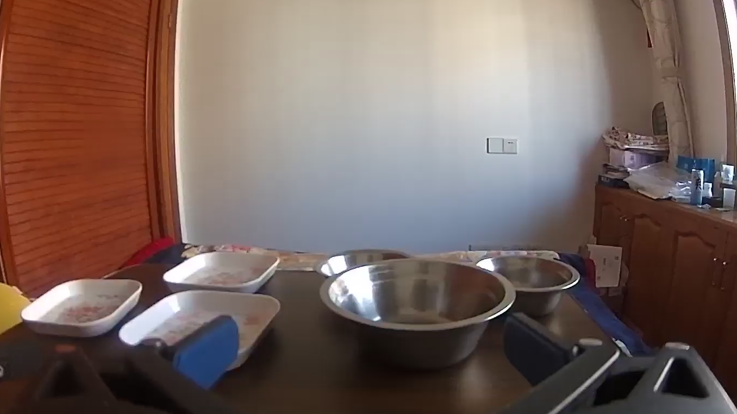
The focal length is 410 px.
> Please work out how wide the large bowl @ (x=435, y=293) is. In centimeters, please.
I'd estimate 12.6 cm.
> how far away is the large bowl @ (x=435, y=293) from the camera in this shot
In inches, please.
The camera is 15.5 in from the large bowl @ (x=435, y=293).
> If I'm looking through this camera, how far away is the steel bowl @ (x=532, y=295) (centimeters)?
Depth: 37.8 cm.
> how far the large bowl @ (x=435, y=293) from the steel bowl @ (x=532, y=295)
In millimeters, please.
Close to 98 mm.
